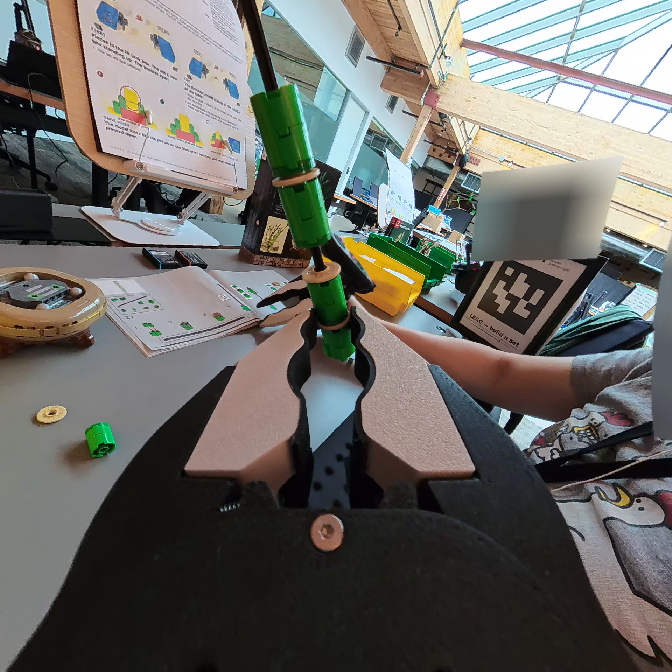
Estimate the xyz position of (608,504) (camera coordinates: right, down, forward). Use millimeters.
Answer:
(241, 150, 250)

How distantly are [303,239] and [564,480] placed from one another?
0.365 m

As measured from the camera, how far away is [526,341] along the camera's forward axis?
0.715m

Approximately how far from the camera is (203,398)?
8.3 centimetres

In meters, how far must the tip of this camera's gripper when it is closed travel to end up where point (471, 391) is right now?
0.446

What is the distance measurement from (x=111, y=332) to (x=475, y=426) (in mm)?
403

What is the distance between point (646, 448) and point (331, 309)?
34.1 centimetres

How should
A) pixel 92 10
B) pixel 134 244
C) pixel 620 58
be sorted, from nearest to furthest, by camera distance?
pixel 92 10
pixel 134 244
pixel 620 58

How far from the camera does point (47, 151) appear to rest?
266.0 centimetres

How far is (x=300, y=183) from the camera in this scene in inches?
3.94

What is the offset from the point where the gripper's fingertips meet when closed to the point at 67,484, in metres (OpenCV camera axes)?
(-0.194, 0.122, 0.051)

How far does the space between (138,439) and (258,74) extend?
17.437ft

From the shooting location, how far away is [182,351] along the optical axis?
35.6cm

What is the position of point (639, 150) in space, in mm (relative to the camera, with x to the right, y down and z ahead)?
(4735, -2890, 4397)

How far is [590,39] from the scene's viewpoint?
4634mm

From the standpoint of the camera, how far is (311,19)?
4.206 meters

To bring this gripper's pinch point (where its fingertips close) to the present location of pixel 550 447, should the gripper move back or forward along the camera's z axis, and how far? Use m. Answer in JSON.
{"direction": "forward", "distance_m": 0.191}

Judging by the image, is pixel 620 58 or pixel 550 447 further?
pixel 620 58

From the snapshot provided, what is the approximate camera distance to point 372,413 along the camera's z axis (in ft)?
0.255

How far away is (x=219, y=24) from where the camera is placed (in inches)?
20.61

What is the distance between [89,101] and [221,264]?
294 millimetres

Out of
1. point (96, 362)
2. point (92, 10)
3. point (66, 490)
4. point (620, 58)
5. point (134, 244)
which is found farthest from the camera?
point (620, 58)

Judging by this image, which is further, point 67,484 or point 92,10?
point 92,10

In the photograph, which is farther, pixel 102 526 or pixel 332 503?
pixel 332 503

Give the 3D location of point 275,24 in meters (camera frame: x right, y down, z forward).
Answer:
(-0.885, -4.595, 4.157)

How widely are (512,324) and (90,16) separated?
0.964 metres

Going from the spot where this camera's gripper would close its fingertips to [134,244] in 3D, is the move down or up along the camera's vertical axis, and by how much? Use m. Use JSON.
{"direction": "up", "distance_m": 0.160}
